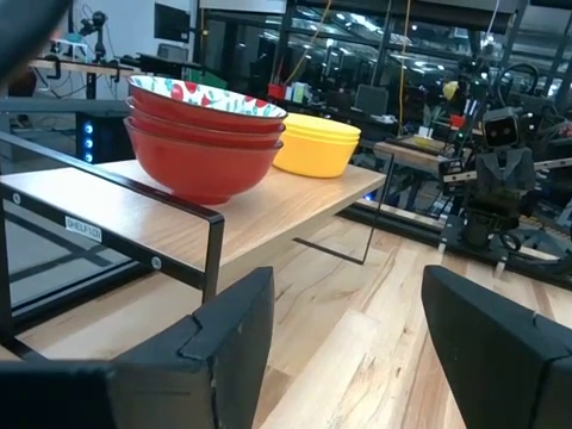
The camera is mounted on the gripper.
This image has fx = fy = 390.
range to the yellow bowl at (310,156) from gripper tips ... 344 millimetres
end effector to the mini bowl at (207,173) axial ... 163 millimetres
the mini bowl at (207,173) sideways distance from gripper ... Left 86 millimetres
